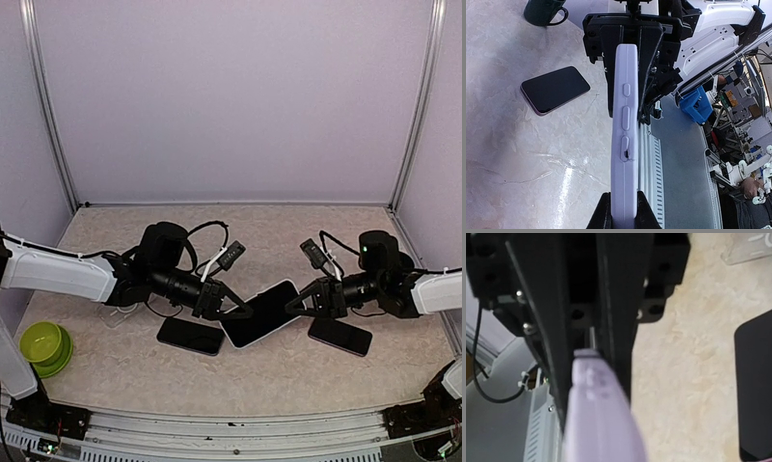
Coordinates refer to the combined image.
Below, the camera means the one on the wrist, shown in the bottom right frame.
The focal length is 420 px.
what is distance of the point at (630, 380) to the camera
14.2 centimeters
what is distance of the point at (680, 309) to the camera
47.3 centimeters
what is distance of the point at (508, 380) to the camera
72.8 centimeters
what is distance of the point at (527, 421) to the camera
56.9 centimeters
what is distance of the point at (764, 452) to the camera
26.5 centimeters
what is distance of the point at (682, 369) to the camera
40.1 centimeters
